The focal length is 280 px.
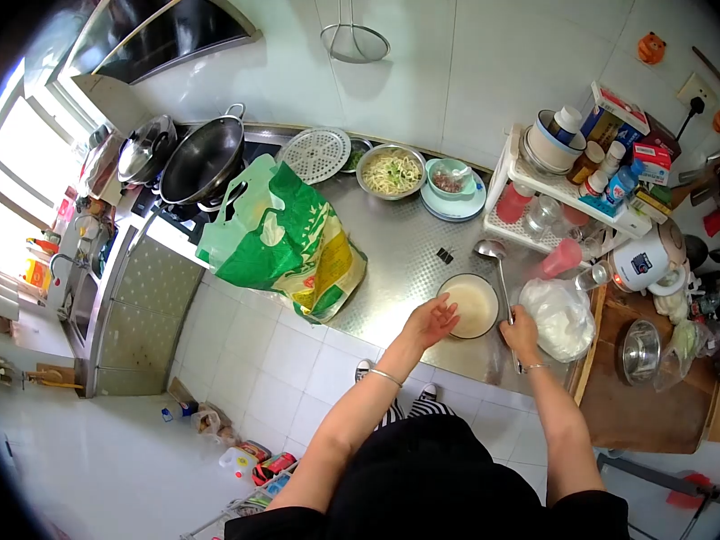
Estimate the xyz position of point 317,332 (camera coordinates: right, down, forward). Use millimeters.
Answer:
(-233, 336, 1461)

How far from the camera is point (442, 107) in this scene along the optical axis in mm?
579

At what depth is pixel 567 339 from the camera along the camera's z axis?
49.2 centimetres

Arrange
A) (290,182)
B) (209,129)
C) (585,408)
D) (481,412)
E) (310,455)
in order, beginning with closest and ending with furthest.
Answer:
(310,455), (290,182), (585,408), (209,129), (481,412)

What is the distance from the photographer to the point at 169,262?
124.2 cm

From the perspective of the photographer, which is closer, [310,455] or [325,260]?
[310,455]

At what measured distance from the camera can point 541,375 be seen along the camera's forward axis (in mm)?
405

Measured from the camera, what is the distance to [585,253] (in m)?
0.61

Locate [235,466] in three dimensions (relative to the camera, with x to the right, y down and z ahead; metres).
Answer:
(-0.654, 0.964, 1.018)

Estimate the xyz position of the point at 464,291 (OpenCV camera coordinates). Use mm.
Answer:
(246, 50, 619)

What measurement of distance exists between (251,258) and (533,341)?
0.55m

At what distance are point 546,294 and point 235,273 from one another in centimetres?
62.0

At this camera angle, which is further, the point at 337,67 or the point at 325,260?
the point at 337,67

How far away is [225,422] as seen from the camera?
4.209 ft

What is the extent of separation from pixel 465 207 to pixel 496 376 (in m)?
0.48

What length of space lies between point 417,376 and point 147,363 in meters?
1.59

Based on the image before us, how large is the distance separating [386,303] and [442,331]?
2.389ft

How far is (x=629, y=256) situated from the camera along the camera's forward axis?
18.55 inches

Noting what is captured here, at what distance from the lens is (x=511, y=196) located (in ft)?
1.99

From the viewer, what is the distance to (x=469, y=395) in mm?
1218

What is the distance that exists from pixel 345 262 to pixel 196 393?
157.9cm

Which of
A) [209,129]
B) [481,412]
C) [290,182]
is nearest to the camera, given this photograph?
[290,182]

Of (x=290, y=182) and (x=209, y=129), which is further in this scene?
(x=209, y=129)
